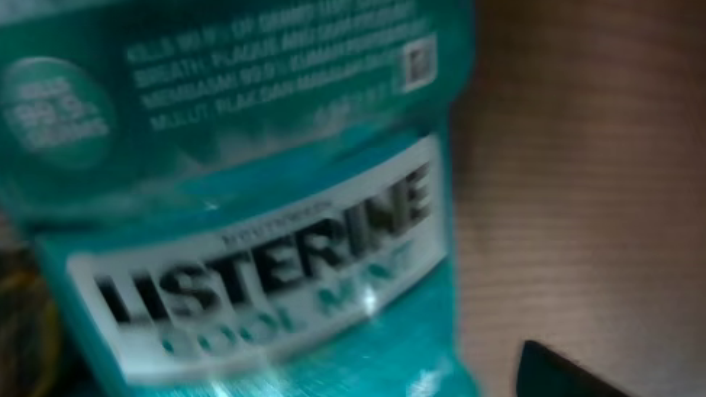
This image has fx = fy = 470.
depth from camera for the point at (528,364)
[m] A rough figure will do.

0.09 meters

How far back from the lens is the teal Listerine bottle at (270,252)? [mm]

63 millimeters

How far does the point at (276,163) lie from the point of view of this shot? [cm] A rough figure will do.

6 centimeters

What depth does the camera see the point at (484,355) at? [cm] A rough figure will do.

15 centimeters

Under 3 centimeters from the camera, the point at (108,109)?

No

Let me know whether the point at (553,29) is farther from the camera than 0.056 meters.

Yes

